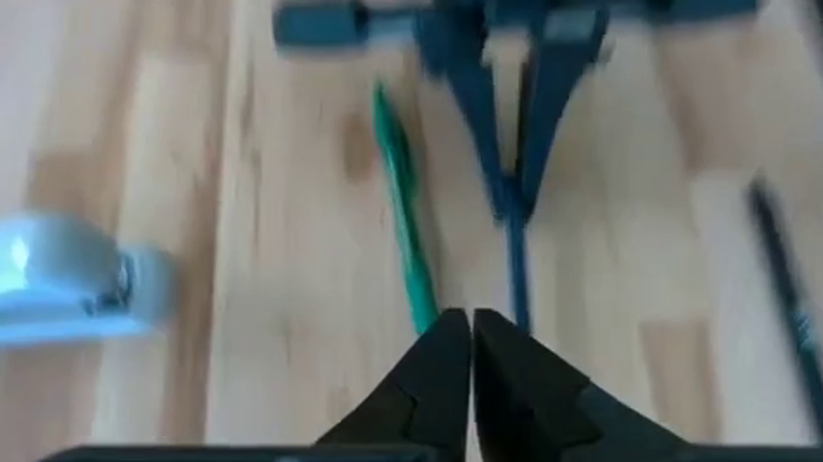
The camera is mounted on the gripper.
tool-frame planar TCP move to the green pen located at x=391, y=137 = 2.7 cm to the left / 1.1 cm up
the black pen located at x=791, y=295 lateral displacement relative to the gripper = 14.8 cm to the right
end effector to the black pen located at x=791, y=295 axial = 12.4 cm
the green pen located at x=391, y=137 distance from viewpoint = 26.0 cm
